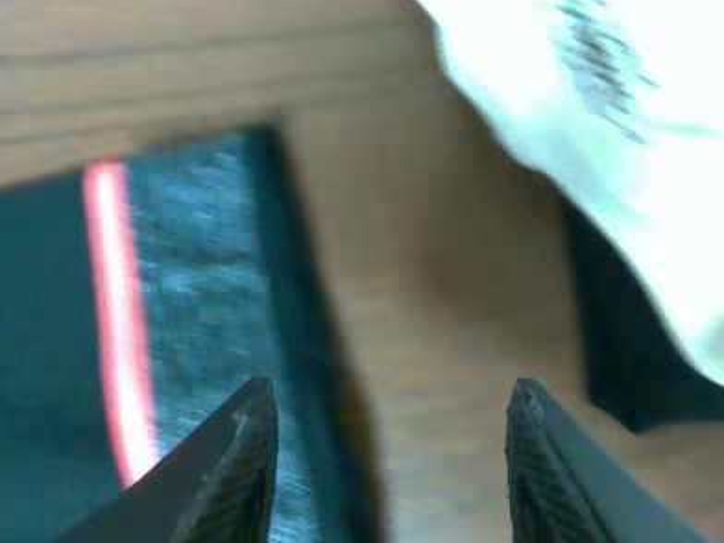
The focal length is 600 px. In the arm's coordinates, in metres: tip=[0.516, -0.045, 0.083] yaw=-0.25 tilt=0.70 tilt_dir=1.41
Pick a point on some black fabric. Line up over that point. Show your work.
Black fabric: pixel (647, 386)
Spot straight below the gripper: (417, 402)
Gap right in the image ≈ 0.064 m
Gap up in the image ≈ 0.005 m
Image right, in the arm's axes = (cos(yaw), sin(yaw)) = (cos(-0.25), sin(-0.25)) = (0.969, -0.247)
Image up, in the arm's axes = (-sin(yaw), cos(yaw)) = (0.247, 0.969)
Move = gap right · image right + gap up · image up = 0.064 · (0.969, -0.247) + 0.005 · (0.247, 0.969) = (0.063, -0.011) m
Goal = tip + move = (0.516, -0.045) + (0.063, -0.011) = (0.579, -0.056) m
Length of the move = √(0.063² + (-0.011)²) = 0.064 m
Already lined up (within 0.02 m)? 0.064 ≥ 0.02, so no
